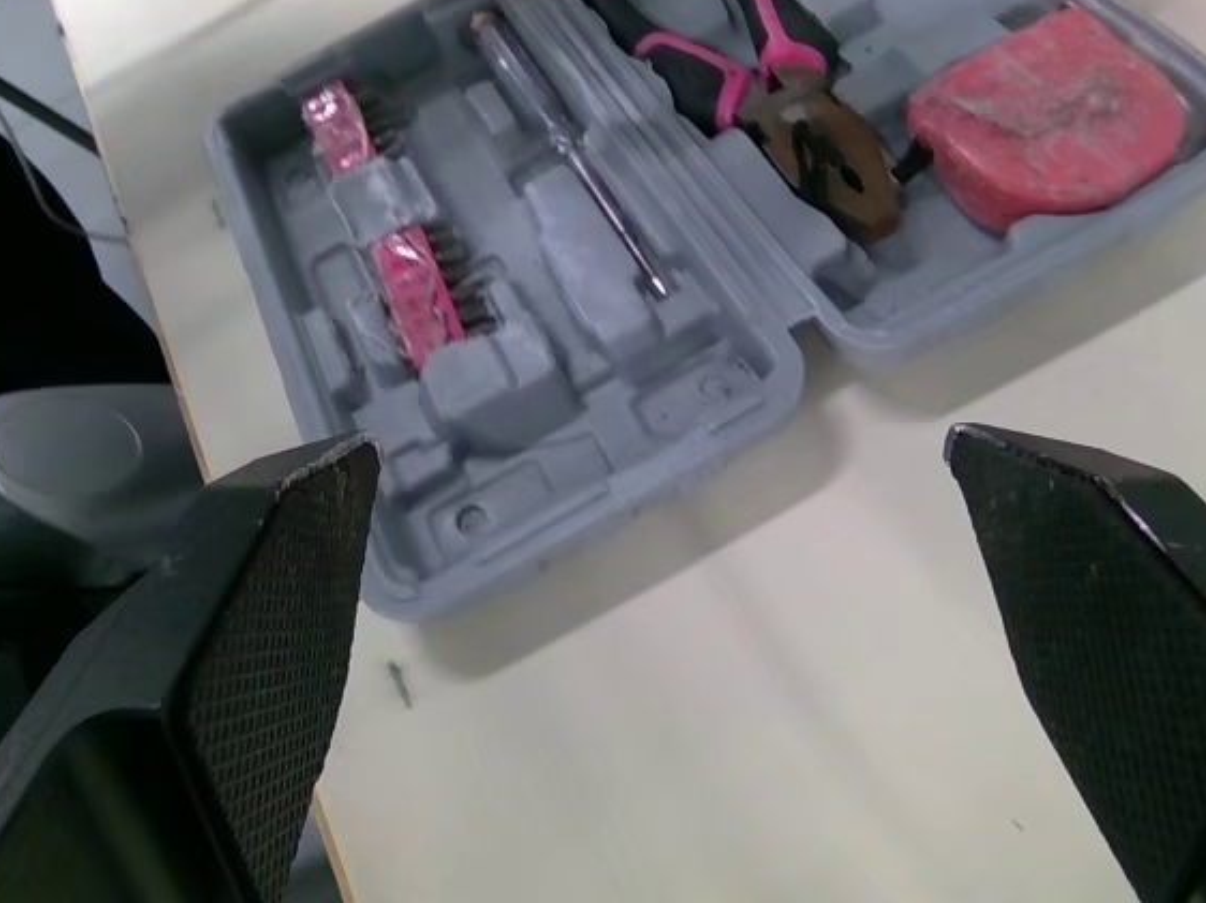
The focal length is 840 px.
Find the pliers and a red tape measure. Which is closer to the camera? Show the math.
Pliers: pixel (797, 56), depth ≈ 24.1 cm
Red tape measure: pixel (1052, 89), depth ≈ 21.6 cm
Depths: 21.6 < 24.1
Closer: red tape measure
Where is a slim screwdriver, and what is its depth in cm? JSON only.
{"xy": [571, 140], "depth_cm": 25.2}
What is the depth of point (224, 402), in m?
0.258
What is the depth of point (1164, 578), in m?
0.064
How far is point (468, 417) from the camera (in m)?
0.213
